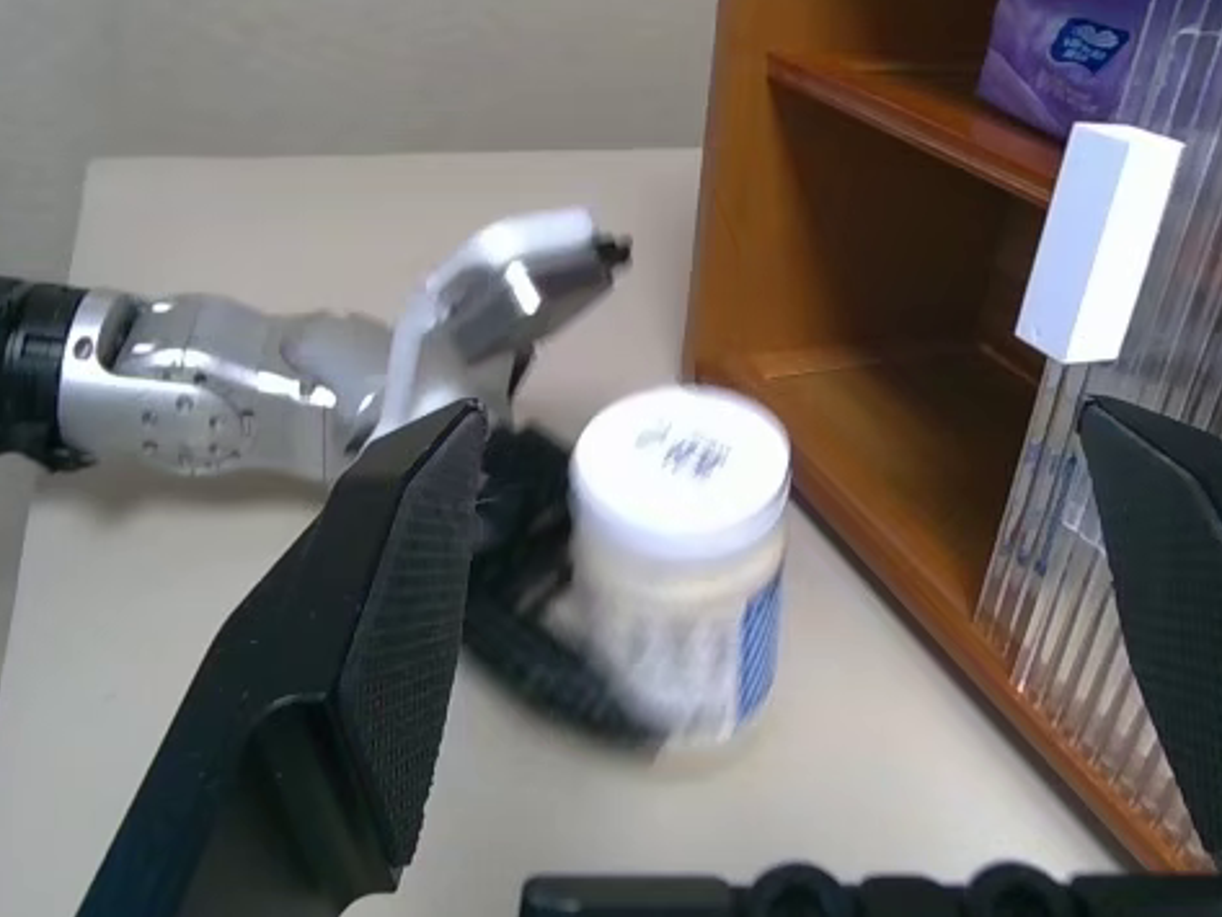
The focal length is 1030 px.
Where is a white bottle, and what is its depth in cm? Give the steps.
Location: (678, 466)
Edge pixels: (574, 568), (781, 568)
Apparent span = 781 - 574 = 207 px
Physical span ≈ 5.7 cm
Distance from the camera = focal length × physical span / apparent span = 1030 × 5.7 / 207 = 28.4 cm
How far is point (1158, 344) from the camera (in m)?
0.236
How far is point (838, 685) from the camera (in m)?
0.342
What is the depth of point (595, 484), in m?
0.271
